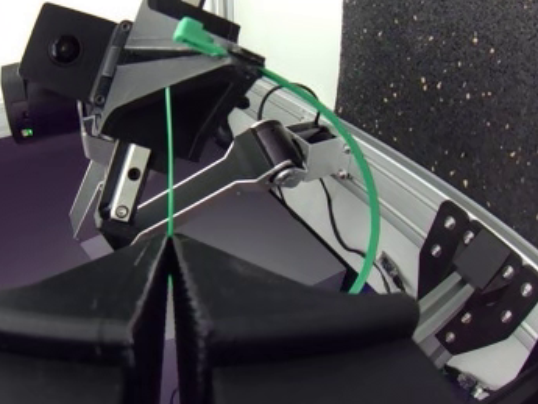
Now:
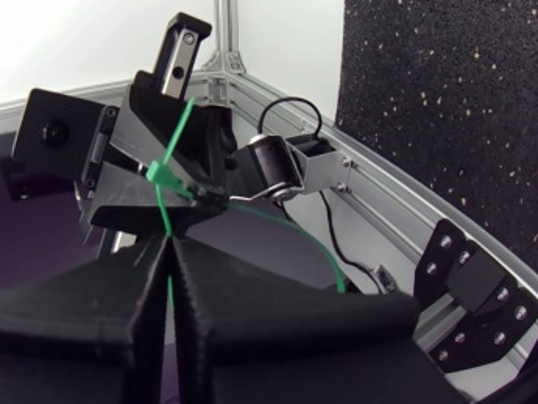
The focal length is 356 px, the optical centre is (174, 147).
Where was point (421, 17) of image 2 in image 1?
[420, 5]
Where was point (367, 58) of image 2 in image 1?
[366, 46]
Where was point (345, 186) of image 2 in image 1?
[346, 172]
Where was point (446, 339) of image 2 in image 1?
[453, 319]
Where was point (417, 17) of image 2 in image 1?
[416, 5]
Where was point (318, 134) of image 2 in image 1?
[318, 122]
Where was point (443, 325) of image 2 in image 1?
[451, 304]
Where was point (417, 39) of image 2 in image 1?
[416, 26]
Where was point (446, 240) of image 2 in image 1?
[450, 222]
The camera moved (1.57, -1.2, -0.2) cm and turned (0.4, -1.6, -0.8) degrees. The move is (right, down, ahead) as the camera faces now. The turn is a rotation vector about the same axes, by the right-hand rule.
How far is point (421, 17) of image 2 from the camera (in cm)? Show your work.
Same point in image 1: (420, 5)
Lens distortion: too large to triangulate
Depth by eye ~ 28.8 cm
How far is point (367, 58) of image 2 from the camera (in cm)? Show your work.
Same point in image 1: (366, 46)
Lens distortion: too large to triangulate
Depth by eye ~ 38.6 cm
